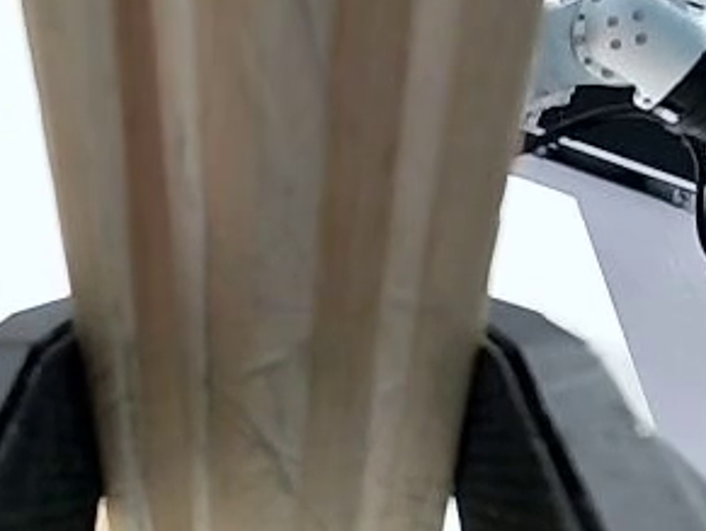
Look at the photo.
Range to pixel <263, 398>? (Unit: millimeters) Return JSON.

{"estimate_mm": 76}

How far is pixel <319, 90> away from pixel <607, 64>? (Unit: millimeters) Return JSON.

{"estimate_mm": 344}

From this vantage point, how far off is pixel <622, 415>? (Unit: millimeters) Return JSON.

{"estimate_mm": 70}

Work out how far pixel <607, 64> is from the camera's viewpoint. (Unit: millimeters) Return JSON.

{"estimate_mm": 372}

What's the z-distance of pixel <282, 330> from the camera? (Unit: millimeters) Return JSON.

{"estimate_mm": 73}

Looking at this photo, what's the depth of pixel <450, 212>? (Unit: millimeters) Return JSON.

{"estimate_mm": 69}

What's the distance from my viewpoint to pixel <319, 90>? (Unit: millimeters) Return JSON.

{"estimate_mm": 63}

